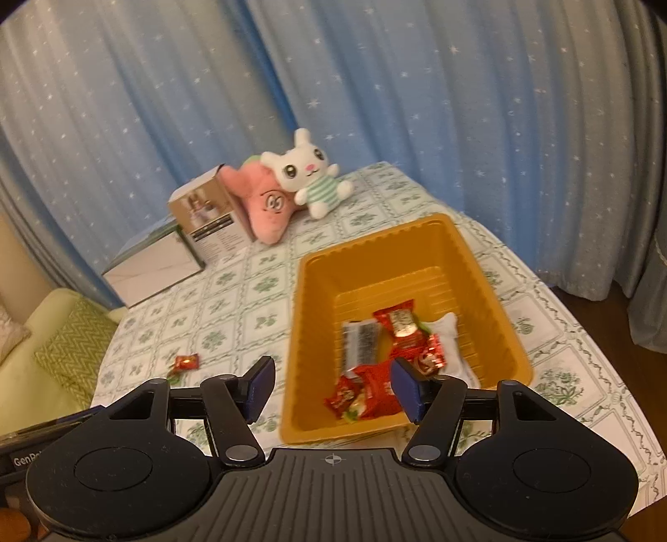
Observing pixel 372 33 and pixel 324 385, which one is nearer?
pixel 324 385

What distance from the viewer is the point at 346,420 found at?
0.303m

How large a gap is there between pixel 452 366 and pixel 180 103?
3.170 feet

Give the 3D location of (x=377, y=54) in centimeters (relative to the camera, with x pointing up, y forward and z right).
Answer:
(62.0, 65.0, 12.0)

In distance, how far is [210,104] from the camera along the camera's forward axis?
29.43 inches

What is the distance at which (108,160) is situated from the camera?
840 mm

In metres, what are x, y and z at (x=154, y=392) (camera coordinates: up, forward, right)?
(-0.030, 0.077, -0.052)

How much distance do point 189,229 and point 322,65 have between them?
20.48 inches

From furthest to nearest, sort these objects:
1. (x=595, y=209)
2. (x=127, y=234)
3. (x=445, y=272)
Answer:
(x=127, y=234) > (x=595, y=209) > (x=445, y=272)

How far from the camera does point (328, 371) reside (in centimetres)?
34.8

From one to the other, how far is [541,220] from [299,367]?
1.076 meters

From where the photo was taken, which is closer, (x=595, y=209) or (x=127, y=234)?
(x=595, y=209)

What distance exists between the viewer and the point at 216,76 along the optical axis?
2.208 feet

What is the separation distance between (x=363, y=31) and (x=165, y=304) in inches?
33.65

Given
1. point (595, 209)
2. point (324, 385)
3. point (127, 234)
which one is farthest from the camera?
point (127, 234)

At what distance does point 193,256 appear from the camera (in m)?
0.683

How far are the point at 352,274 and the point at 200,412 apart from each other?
370 mm

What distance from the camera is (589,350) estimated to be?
0.781 ft

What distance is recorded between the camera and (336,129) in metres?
0.748

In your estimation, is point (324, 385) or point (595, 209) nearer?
point (324, 385)

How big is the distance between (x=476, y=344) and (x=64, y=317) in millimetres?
1593

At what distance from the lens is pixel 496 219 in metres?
0.894

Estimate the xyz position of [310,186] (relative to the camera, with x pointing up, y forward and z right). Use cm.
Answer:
(21.5, 62.8, -4.5)
